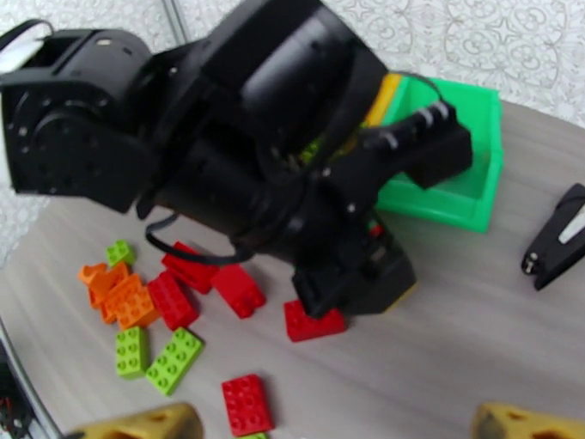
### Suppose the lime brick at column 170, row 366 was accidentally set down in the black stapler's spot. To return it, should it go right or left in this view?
left

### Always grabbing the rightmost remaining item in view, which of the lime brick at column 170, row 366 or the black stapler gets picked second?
the lime brick

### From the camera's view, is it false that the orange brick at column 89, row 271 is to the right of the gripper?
yes

